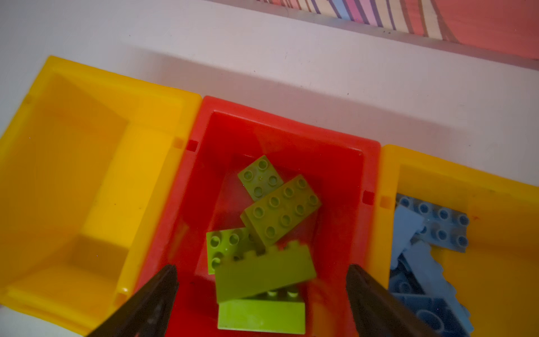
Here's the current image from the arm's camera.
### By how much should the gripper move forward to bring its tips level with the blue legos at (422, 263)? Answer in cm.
About 3.3 cm, forward only.

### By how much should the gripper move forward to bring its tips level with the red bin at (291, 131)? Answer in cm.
About 5.6 cm, forward only.

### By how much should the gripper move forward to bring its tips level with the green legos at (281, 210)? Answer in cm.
About 5.9 cm, forward only.

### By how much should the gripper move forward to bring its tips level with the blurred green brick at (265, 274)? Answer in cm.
About 2.8 cm, forward only.

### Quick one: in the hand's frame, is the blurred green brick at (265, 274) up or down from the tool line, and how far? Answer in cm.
Move 4.0 cm down.

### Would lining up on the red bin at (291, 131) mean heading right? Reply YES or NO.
YES

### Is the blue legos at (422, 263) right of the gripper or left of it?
right

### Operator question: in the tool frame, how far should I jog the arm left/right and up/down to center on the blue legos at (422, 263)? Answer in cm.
You'd move 12.4 cm right and 3.6 cm down.

